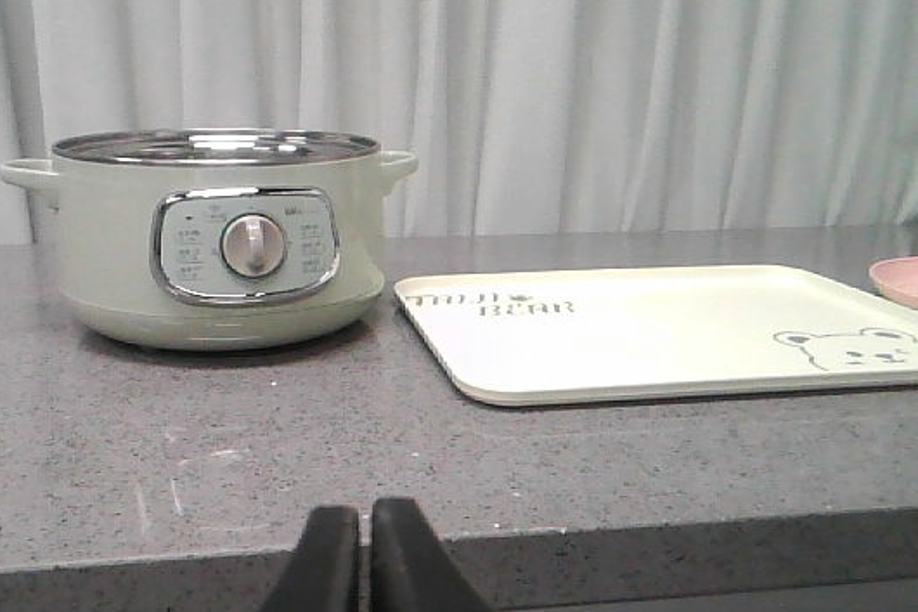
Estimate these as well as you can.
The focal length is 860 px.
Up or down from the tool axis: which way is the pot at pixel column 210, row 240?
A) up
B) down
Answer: B)
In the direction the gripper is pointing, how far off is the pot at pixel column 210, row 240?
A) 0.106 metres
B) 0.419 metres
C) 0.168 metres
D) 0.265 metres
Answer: B)
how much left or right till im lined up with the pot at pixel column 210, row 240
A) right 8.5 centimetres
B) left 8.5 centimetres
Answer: B)
